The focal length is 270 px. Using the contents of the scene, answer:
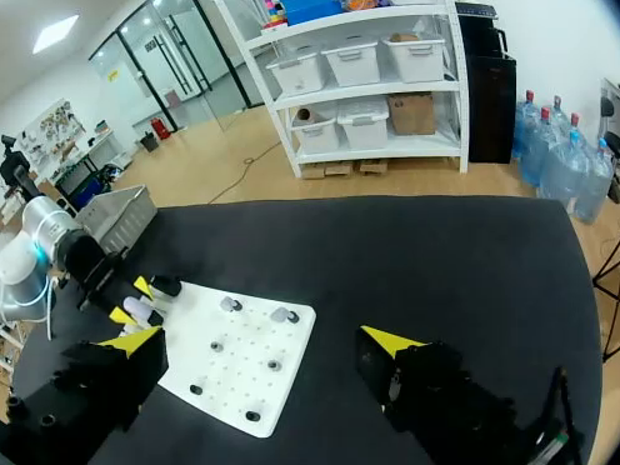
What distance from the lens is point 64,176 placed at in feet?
8.126

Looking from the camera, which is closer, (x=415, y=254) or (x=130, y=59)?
(x=415, y=254)

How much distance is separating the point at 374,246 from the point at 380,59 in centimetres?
143.2

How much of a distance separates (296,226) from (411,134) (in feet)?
4.808

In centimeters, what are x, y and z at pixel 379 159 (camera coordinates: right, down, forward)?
(46.1, -47.3, 164.5)

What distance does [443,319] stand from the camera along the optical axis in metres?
0.247

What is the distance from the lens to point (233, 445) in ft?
0.660

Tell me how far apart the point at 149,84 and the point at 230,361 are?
4631 millimetres

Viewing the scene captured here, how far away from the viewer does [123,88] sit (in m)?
3.259

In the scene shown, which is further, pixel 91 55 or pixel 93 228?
pixel 91 55

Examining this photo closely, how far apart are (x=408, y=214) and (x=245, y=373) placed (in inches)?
11.56

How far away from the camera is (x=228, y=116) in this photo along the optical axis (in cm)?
346.4

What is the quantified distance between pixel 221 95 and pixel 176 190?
1871mm

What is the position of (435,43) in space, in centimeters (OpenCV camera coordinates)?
(63.1, -88.0, 90.2)

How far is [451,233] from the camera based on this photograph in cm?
31.5

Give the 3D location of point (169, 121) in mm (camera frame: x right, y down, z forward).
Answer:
(-2349, -1949, 3802)

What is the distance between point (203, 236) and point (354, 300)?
0.302 metres

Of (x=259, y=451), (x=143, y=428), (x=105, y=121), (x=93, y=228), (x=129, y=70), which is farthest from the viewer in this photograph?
(x=105, y=121)

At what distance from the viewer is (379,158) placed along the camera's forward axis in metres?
1.651

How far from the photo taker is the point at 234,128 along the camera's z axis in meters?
3.029

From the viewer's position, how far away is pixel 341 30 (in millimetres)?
1359

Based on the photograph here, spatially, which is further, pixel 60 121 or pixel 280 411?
pixel 60 121

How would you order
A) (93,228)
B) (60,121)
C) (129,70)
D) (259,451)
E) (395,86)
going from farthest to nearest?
(129,70)
(60,121)
(395,86)
(93,228)
(259,451)
